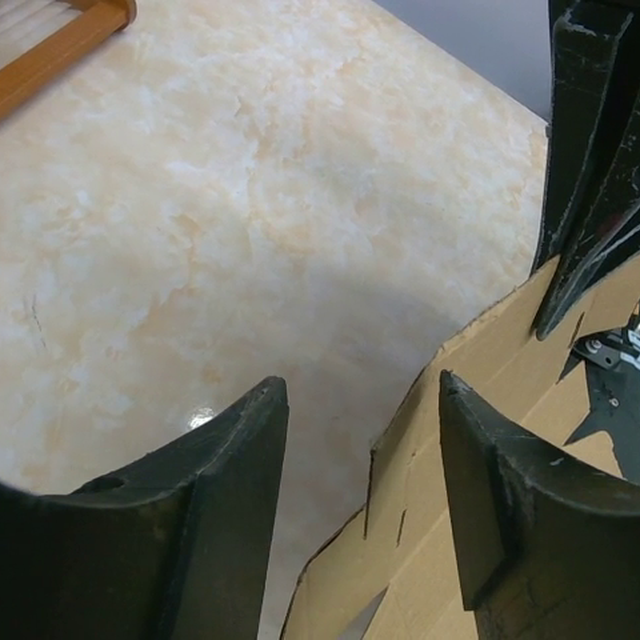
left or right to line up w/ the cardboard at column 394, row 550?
Right.
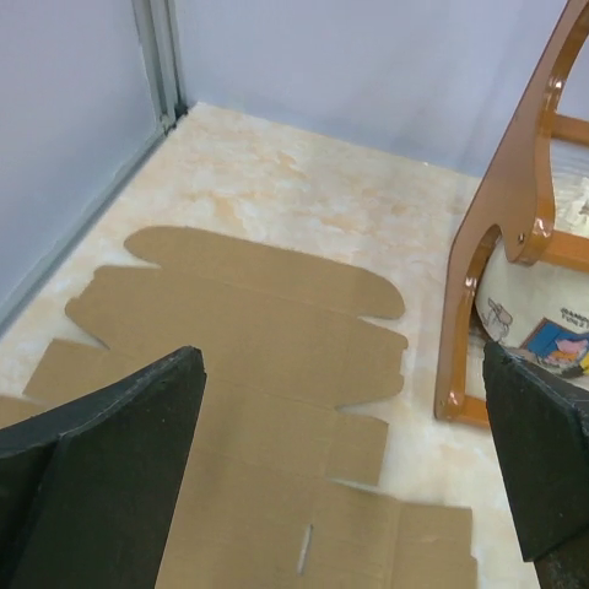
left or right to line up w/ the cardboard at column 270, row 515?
Left.
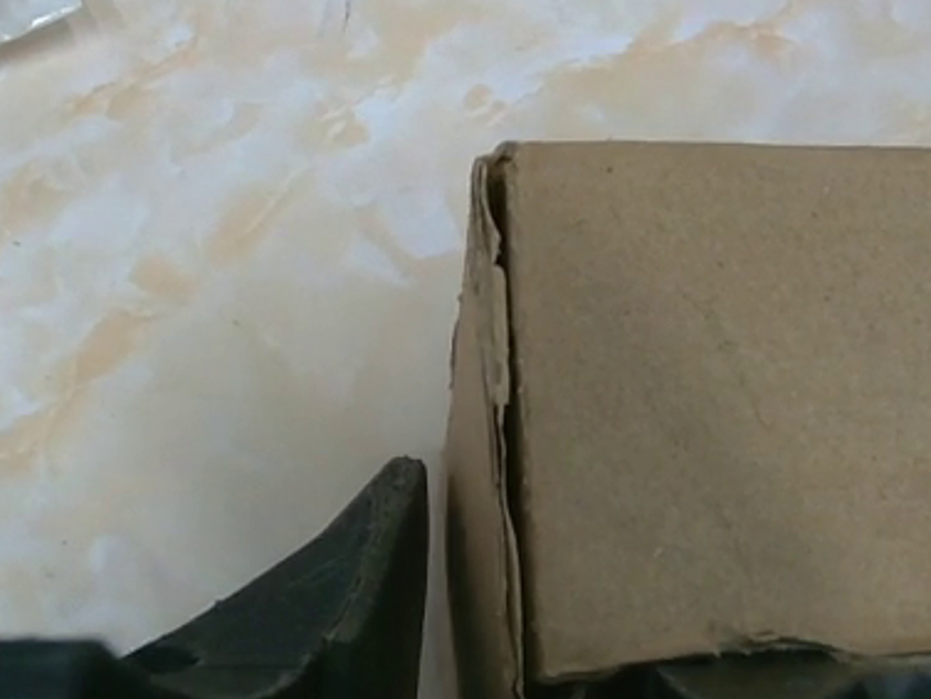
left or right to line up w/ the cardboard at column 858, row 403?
Right.
